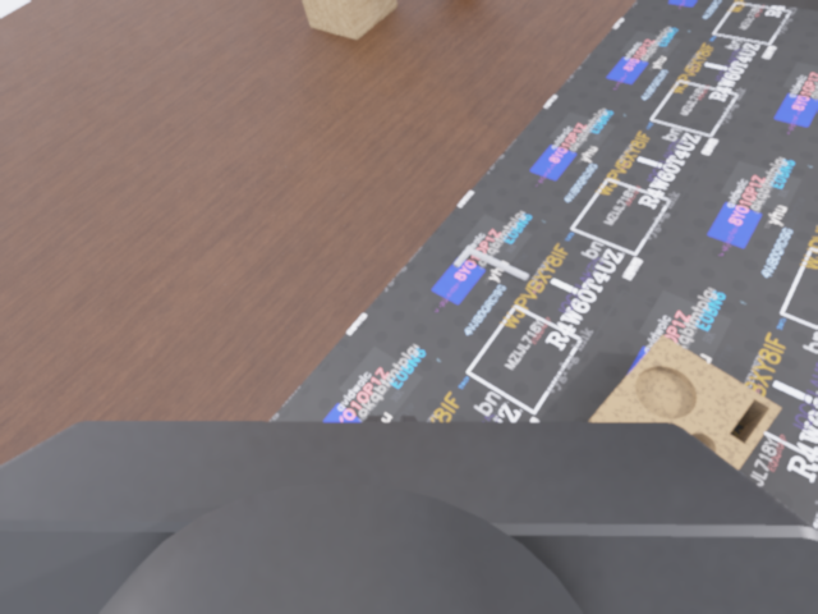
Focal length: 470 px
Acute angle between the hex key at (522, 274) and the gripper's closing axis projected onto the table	37 degrees
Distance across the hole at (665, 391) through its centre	4.6 cm
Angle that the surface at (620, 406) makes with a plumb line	90 degrees
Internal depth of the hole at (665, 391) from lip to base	0.9 cm
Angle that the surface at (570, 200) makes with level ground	0 degrees
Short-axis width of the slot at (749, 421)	1.2 cm
